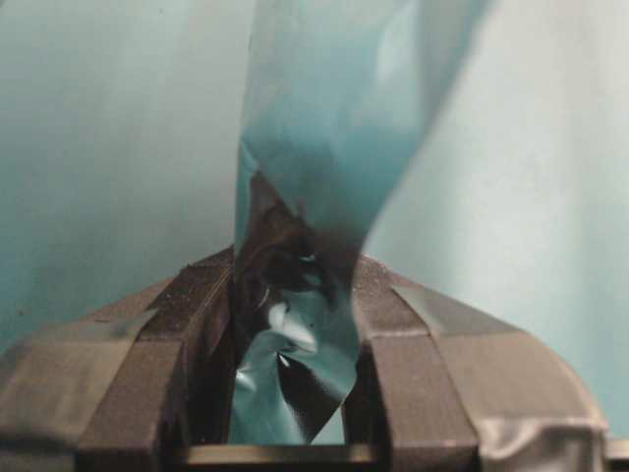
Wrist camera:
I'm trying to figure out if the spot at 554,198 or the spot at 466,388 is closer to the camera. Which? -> spot at 466,388
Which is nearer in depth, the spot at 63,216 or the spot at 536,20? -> spot at 63,216
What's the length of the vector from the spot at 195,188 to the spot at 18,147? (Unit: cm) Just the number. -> 4.4
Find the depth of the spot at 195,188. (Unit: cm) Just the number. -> 15.2
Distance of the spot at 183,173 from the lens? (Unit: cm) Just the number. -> 15.3
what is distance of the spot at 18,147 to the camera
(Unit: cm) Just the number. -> 15.1
